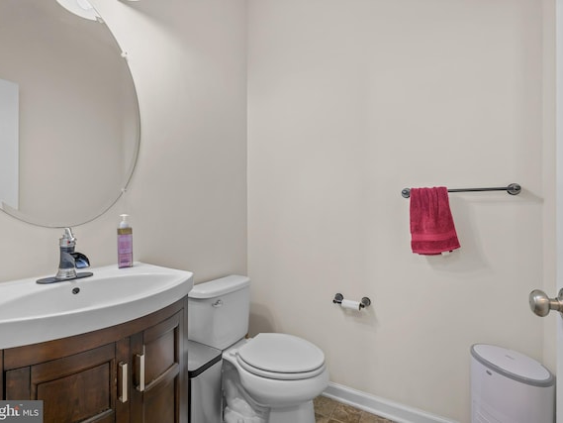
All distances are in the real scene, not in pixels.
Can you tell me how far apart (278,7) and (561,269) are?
2134mm

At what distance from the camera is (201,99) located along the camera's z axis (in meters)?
1.74

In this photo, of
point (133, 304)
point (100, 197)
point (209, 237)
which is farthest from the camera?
point (209, 237)

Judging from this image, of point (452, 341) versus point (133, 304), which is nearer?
point (133, 304)

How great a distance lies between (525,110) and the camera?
1.26 m

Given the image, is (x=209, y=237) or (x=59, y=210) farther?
(x=209, y=237)

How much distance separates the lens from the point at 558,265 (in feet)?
1.83

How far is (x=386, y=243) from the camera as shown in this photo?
1.60 metres

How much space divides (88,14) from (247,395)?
184 centimetres

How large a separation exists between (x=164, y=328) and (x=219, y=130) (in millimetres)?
1282

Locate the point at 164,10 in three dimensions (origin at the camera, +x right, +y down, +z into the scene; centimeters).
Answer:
(-61, -105, 153)

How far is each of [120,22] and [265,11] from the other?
1062 mm

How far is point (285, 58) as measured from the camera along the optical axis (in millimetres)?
1936

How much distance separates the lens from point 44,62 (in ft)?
3.72

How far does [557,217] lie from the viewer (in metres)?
0.55

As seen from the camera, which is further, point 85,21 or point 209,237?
point 209,237

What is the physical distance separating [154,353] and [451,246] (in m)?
1.31

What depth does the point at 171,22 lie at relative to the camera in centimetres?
156

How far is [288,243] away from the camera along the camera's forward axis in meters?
1.94

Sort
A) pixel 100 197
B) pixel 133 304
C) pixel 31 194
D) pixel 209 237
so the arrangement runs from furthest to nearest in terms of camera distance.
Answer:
1. pixel 209 237
2. pixel 100 197
3. pixel 31 194
4. pixel 133 304

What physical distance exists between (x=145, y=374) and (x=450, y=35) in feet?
6.36

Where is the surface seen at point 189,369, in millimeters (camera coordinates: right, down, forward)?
(-399, 687, 1273)

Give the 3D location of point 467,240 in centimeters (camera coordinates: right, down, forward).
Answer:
(91, 14, 138)
